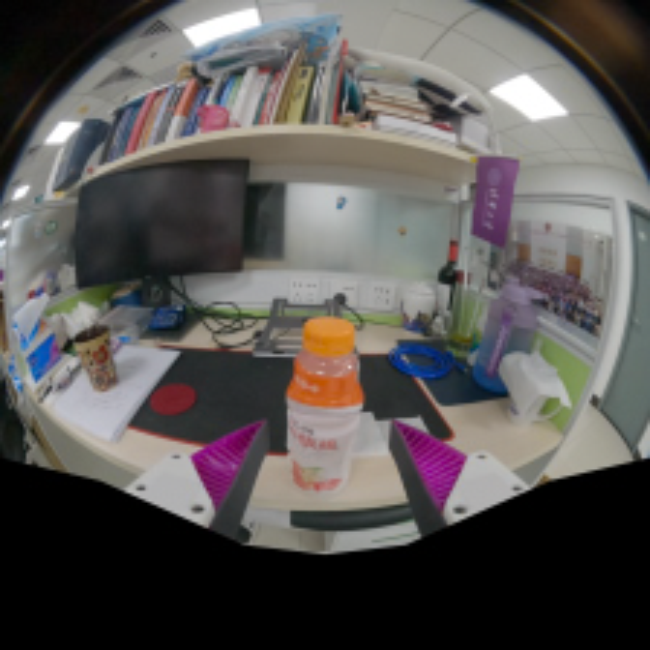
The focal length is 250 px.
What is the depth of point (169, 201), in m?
0.508
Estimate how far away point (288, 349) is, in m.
0.554
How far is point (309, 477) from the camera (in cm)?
21.6
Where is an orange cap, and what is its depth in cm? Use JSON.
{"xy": [329, 335], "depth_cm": 18.4}
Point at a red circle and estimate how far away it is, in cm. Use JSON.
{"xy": [175, 398], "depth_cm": 35.5}
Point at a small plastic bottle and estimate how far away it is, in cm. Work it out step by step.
Location: (326, 393)
Edges: (288, 406), (361, 406)
Size in pixels = 361 - 288 = 73 px
True size ≈ 5.8 cm
Distance = focal length * true size / size in pixels = 250 * 5.8 / 73 = 19.9 cm
